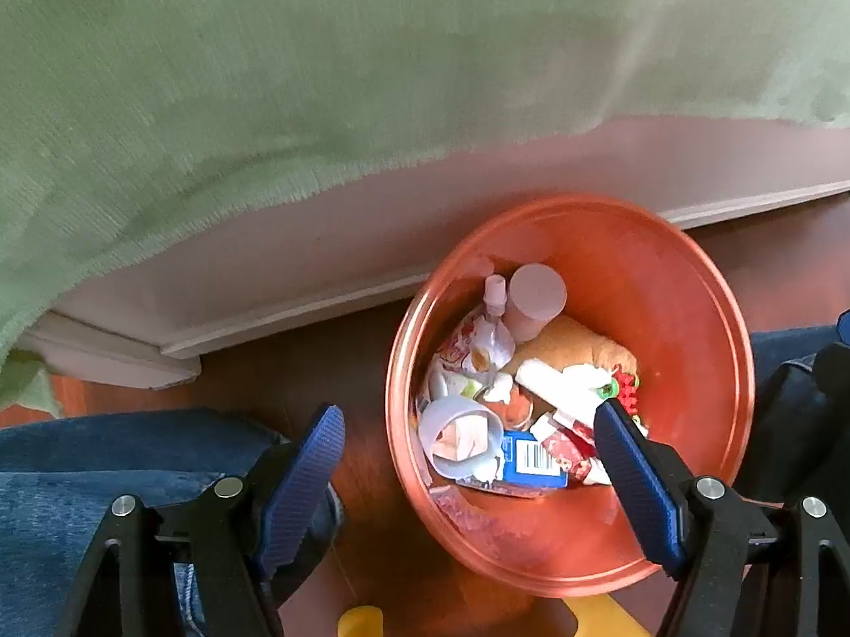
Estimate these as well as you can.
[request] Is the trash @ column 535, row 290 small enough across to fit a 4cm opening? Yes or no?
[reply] no
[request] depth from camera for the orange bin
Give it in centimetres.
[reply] 29.5cm
